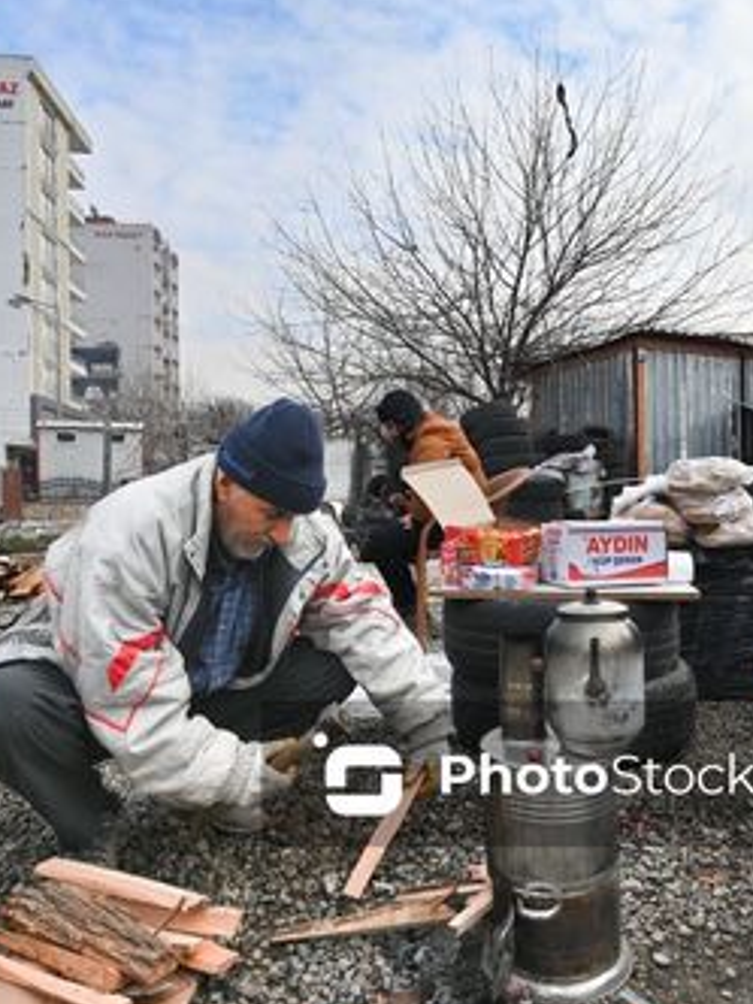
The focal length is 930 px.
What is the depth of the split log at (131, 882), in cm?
195.5
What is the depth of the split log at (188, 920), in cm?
192.7
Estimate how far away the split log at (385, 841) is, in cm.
242.5
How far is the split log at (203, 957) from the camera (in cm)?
186.2
